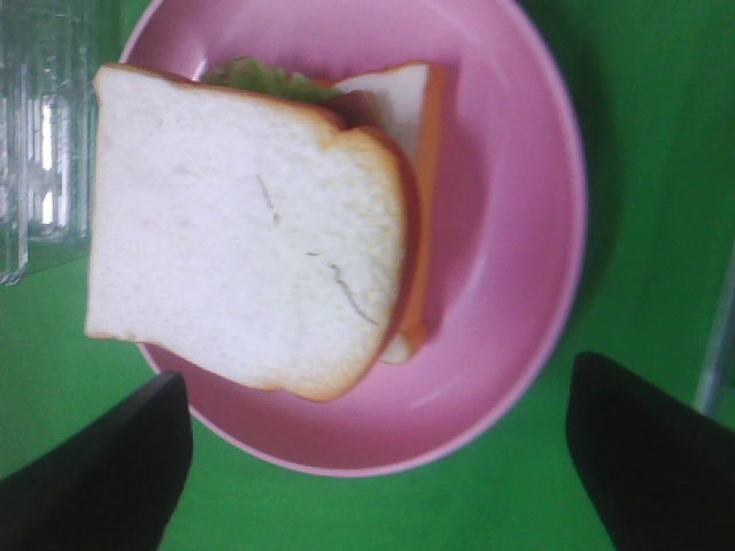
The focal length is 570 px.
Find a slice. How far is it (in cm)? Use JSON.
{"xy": [250, 247], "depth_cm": 19.1}
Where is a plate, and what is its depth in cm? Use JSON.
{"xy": [511, 200], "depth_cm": 20.9}
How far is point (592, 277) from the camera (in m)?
0.207
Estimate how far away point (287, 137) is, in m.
0.180
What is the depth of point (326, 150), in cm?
17.8
